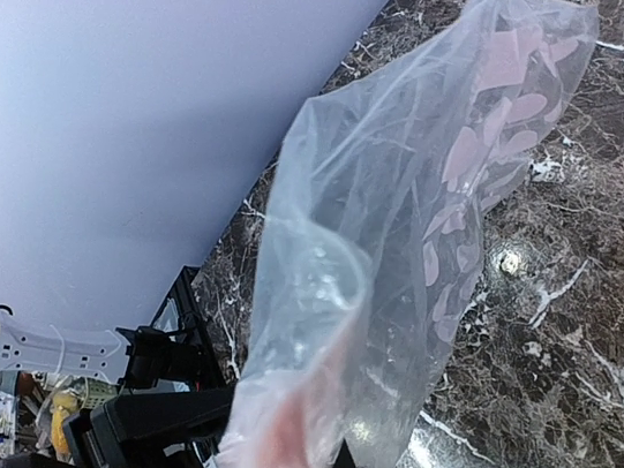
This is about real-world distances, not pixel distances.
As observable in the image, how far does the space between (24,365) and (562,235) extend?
1.898ft

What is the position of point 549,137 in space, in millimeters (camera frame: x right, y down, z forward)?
(221, -91, 315)

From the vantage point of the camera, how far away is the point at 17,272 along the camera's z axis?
579mm

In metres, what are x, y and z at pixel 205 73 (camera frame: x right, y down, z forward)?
(-0.165, -0.250, 0.566)

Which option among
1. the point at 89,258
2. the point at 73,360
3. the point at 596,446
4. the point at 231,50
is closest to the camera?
the point at 596,446

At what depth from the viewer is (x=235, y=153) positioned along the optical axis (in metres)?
0.66

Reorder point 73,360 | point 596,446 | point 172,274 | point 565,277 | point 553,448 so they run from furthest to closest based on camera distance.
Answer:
point 172,274, point 73,360, point 565,277, point 553,448, point 596,446

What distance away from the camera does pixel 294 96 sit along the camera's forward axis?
651mm

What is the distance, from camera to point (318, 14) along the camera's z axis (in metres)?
0.59

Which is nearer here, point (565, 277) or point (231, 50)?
point (565, 277)

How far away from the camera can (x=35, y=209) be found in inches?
21.42

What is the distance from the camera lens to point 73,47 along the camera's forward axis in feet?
1.49

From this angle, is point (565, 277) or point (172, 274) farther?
point (172, 274)

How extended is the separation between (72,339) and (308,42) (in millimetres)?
568

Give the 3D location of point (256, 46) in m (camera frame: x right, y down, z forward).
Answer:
(-0.089, -0.298, 0.577)

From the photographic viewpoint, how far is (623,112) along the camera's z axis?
0.872 feet

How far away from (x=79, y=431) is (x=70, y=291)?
24.94 inches

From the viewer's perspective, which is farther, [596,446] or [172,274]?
[172,274]

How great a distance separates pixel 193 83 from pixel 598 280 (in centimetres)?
58.1

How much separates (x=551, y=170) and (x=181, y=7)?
52.7 cm

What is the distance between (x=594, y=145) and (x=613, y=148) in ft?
0.06

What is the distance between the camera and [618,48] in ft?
0.91

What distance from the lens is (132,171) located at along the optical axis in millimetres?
595
